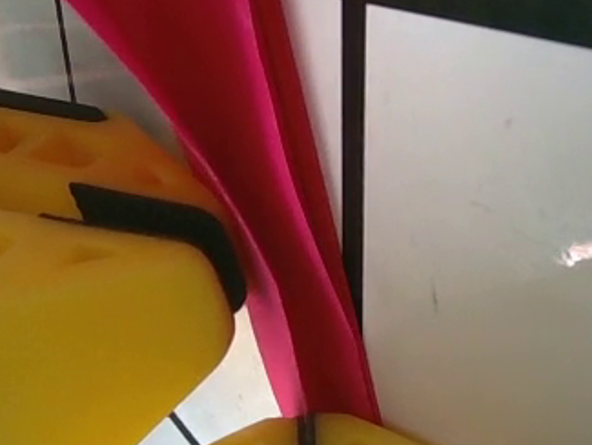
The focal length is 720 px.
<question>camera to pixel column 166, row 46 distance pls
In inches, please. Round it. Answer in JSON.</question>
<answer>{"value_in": 3}</answer>
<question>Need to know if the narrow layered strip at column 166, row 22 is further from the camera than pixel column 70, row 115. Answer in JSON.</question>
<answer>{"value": false}</answer>
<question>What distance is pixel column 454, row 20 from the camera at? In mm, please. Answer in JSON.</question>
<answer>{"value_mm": 62}</answer>
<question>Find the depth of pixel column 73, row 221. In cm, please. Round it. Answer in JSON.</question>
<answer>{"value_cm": 9}</answer>
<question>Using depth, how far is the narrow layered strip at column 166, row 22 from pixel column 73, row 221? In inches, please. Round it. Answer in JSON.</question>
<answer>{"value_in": 1}</answer>
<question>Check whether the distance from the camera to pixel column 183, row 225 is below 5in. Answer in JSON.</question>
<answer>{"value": true}</answer>
